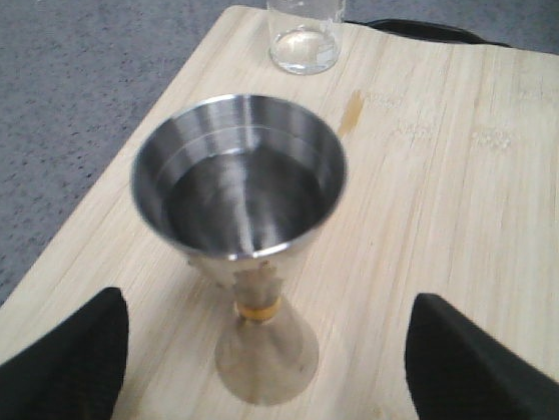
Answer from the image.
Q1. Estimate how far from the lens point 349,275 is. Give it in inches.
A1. 8.7 inches

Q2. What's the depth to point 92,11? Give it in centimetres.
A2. 38.8 centimetres

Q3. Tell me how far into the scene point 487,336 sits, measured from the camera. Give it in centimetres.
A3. 9.9 centimetres

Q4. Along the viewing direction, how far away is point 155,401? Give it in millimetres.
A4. 193 millimetres

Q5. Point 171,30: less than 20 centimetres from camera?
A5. no

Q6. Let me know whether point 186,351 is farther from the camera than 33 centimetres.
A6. no

